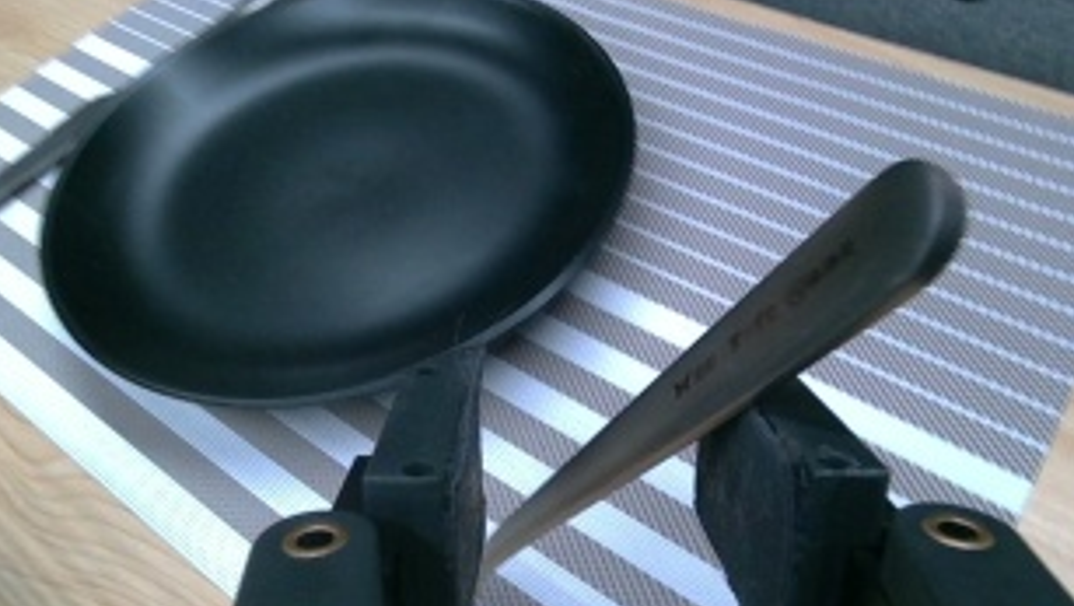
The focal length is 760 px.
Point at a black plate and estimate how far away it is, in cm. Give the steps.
Position in the image: (337, 194)
Edge pixels: (60, 316), (613, 70)
Size in the image = sqrt((613 - 60)^2 + (316 - 70)^2) = 605 px
Actual size: about 20.6 cm
Distance = focal length * actual size / size in the image = 760 * 20.6 / 605 = 25.9 cm
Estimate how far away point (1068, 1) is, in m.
1.320
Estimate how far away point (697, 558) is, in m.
0.205
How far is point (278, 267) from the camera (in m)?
0.268
